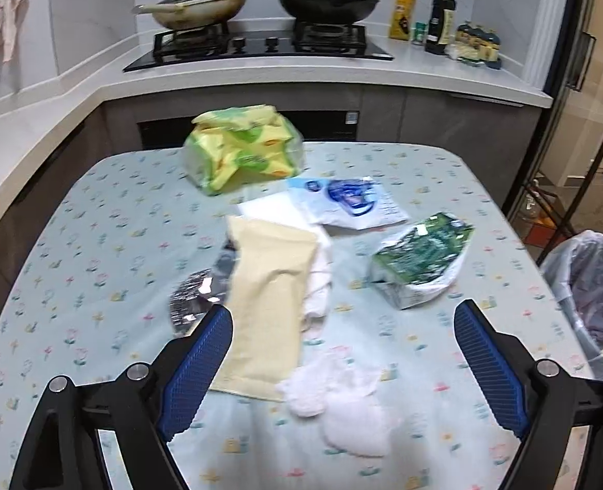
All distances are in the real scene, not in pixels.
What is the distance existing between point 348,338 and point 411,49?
101.7cm

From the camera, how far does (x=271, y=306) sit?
0.234 metres

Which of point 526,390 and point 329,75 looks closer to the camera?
point 526,390

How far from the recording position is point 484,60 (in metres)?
0.844

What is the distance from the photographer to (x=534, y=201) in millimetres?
990

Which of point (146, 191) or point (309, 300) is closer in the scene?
point (309, 300)

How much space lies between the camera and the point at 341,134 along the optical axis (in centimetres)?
79.5

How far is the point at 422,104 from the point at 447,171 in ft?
1.280

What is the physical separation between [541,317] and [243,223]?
0.314 m

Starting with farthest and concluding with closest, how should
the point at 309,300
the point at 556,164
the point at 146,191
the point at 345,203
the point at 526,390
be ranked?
the point at 556,164, the point at 146,191, the point at 345,203, the point at 309,300, the point at 526,390

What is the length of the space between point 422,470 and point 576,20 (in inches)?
45.38

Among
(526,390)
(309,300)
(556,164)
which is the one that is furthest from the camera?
(556,164)

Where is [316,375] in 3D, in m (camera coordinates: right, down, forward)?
(0.009, 0.094, 0.216)

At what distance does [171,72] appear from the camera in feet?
2.081

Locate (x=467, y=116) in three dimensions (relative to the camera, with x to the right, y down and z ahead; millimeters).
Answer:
(467, -362, 763)

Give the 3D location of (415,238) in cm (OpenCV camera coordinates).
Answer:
(11.6, -0.6, 31.2)

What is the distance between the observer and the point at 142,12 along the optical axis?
0.498m

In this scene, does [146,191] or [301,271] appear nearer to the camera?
[301,271]

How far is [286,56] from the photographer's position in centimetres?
70.8

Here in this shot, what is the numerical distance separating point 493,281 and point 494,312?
0.140ft

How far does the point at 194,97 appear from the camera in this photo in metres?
0.683

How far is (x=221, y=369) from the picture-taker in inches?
9.04

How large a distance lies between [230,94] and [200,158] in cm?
39.2
